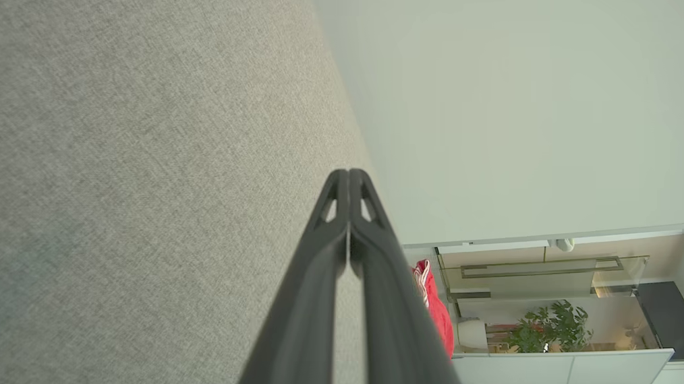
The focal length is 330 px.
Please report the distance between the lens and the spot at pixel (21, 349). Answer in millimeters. Approx. 114 millimeters.
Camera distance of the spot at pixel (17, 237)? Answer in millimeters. Approx. 110 millimeters.
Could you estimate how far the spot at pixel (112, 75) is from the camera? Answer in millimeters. Approx. 134 millimeters.
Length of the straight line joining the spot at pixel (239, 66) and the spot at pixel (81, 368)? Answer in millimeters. Approx. 174 millimeters.
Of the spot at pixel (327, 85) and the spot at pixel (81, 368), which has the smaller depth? The spot at pixel (81, 368).
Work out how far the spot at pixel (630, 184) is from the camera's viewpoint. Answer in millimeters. Approx. 756 millimeters.
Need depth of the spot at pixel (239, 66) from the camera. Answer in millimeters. Approx. 206 millimeters.
